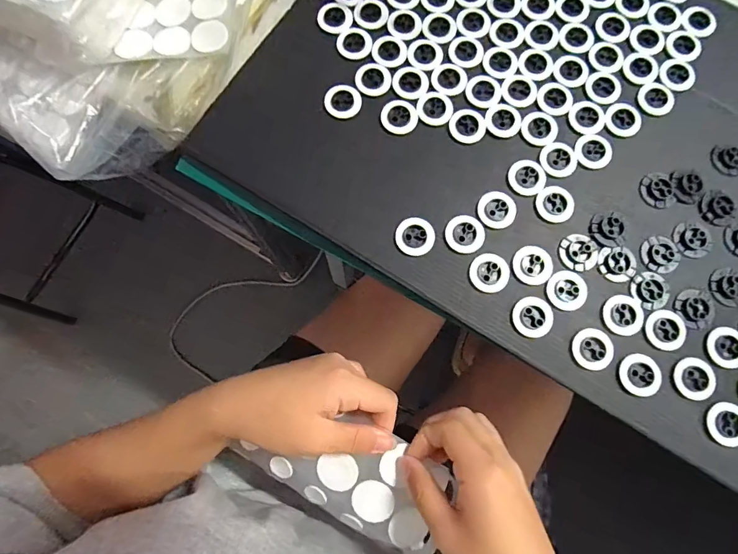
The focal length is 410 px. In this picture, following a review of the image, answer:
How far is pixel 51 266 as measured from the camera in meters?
0.95

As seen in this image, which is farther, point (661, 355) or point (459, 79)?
point (459, 79)

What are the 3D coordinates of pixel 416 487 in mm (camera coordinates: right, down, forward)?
(30, 131, 257)

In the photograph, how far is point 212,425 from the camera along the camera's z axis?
261 millimetres

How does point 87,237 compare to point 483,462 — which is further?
point 87,237

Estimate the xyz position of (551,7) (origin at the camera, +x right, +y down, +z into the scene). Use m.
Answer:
(0.151, -0.223, 0.342)

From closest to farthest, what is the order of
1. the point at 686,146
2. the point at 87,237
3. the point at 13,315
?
the point at 686,146, the point at 87,237, the point at 13,315

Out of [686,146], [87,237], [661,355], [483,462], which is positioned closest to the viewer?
[483,462]

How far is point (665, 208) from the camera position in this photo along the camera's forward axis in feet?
1.03

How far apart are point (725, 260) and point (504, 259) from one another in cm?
16.4

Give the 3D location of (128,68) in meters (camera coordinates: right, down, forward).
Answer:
(-0.189, -0.164, 0.326)

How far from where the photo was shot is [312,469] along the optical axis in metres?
0.29

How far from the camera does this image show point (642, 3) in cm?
34.4

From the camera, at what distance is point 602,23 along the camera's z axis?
1.113ft

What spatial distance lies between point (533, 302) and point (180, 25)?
1.138 feet

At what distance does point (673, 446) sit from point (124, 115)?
18.48 inches

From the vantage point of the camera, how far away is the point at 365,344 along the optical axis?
0.52m

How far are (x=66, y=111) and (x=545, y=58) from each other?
15.12 inches

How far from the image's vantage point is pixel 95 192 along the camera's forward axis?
0.94 meters

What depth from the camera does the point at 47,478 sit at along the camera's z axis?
275 mm

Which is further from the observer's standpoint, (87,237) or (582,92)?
(87,237)

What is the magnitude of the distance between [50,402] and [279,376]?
165.6cm

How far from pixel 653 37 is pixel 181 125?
15.25 inches
